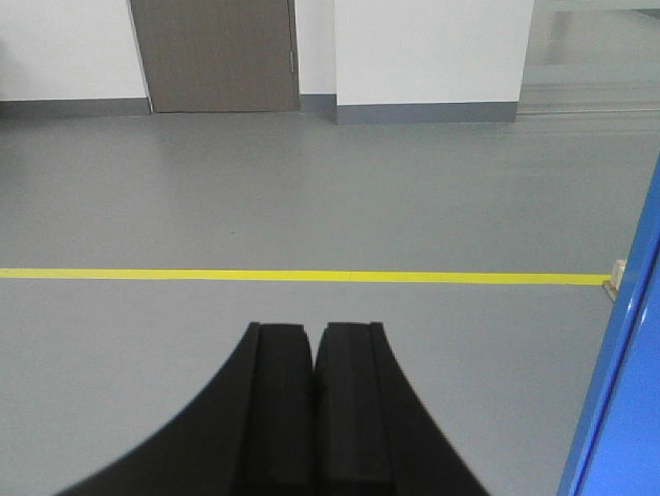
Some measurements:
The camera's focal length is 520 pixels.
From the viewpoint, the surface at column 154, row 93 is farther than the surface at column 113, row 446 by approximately 1948 mm.
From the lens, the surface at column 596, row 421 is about 622 mm away.
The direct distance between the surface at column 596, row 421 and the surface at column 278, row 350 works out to 630 mm.
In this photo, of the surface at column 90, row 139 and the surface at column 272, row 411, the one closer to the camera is the surface at column 272, row 411.
